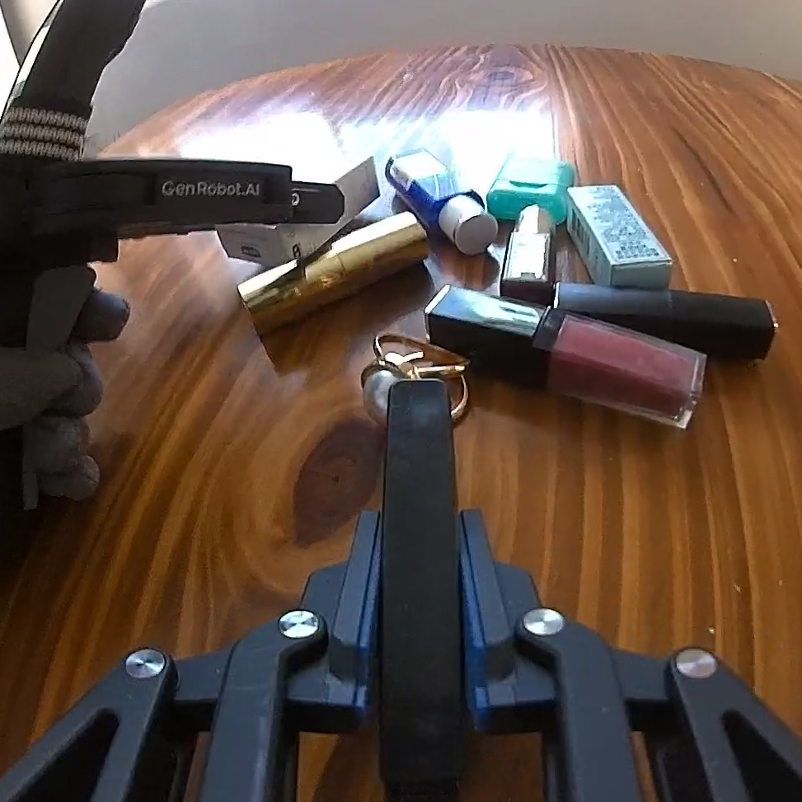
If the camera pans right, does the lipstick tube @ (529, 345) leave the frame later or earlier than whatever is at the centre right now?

later

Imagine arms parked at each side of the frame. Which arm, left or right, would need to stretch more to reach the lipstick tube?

left

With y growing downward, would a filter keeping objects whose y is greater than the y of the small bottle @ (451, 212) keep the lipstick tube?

yes

